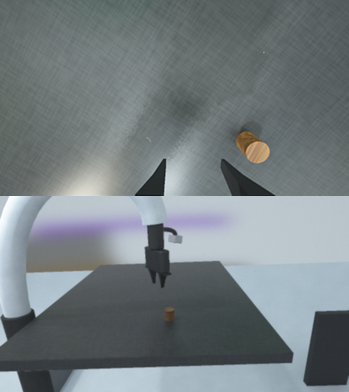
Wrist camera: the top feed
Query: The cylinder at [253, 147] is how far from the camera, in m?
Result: about 0.177 meters
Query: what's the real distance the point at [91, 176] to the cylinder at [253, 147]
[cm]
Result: about 23.5 centimeters
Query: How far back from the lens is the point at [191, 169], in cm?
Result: about 21.9 centimeters
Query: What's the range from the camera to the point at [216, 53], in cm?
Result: about 19.1 centimeters
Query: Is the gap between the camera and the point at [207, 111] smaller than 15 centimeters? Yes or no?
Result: no
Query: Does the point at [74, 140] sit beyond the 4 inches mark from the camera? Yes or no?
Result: yes
